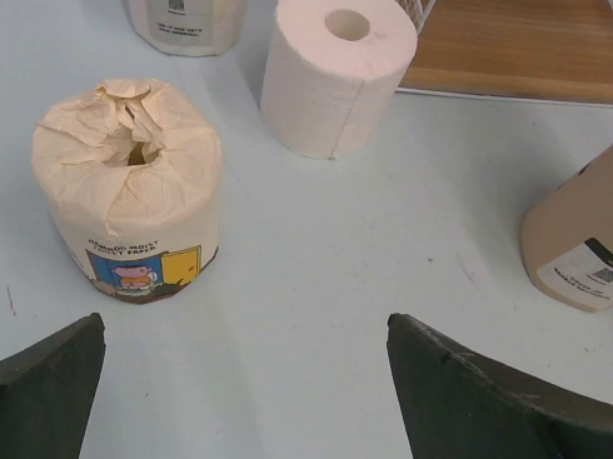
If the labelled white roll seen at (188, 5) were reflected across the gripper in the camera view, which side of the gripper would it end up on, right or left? right
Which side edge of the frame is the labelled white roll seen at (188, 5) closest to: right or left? left
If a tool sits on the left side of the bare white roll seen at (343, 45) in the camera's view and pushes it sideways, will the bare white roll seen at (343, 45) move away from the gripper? yes
